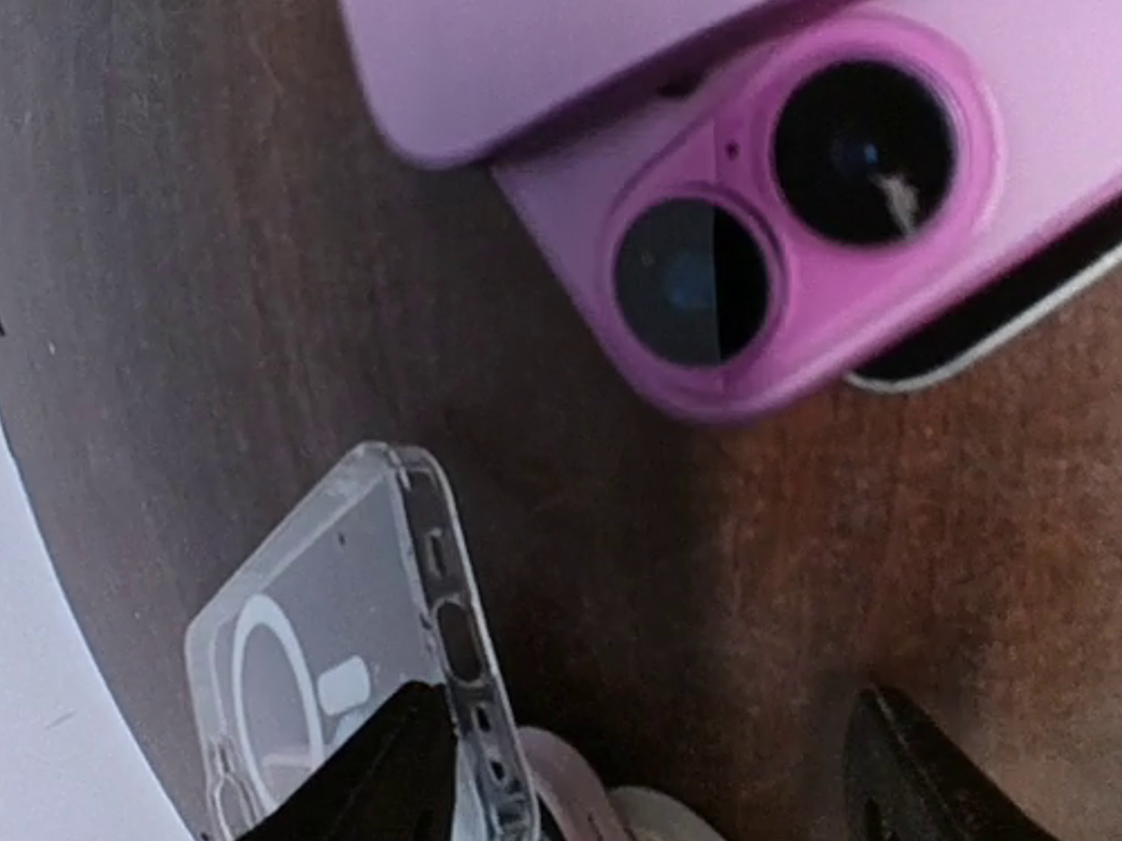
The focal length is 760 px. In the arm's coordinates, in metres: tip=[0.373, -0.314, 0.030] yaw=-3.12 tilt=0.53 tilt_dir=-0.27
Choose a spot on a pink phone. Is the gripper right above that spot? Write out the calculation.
Pink phone: pixel (755, 229)
Spot straight below the gripper: (711, 653)
Error right in the picture ≈ 0.014 m
Error up in the picture ≈ 0.069 m
Picture right, in the arm's axes = (cos(yaw), sin(yaw)) = (cos(-3.12), sin(-3.12)) = (-1.000, -0.022)
Picture up, in the arm's axes = (-sin(yaw), cos(yaw)) = (0.022, -1.000)
Move = error right · picture right + error up · picture up = 0.014 · (-1.000, -0.022) + 0.069 · (0.022, -1.000) = (-0.012, -0.069) m
New position = tip + move = (0.373, -0.314) + (-0.012, -0.069) = (0.361, -0.383) m
Length of the move = √((-0.012)² + (-0.069)²) = 0.070 m
Lined up (within 0.02 m)? 0.070 ≥ 0.02, so no
